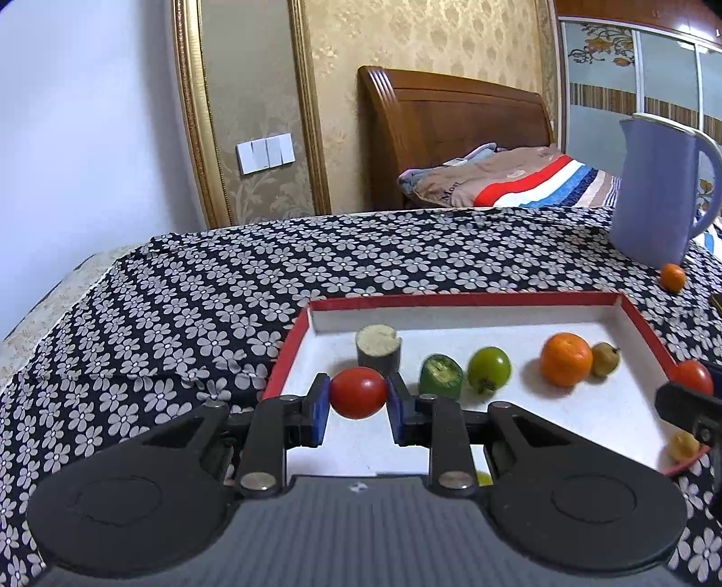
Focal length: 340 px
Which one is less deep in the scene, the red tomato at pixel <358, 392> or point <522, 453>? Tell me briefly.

Point <522, 453>, I think.

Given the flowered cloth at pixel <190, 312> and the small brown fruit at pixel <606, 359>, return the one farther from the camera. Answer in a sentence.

I think the flowered cloth.

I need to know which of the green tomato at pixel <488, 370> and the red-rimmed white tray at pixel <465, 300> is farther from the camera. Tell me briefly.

Probably the red-rimmed white tray.

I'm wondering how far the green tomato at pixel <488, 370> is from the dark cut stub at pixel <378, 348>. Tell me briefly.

Looks like 3.2 inches.

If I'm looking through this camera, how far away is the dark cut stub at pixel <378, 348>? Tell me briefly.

Approximately 9.5 inches.

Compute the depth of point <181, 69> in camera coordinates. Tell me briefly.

24.2 inches from the camera.

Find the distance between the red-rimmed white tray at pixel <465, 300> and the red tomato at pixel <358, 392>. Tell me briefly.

7.3 inches

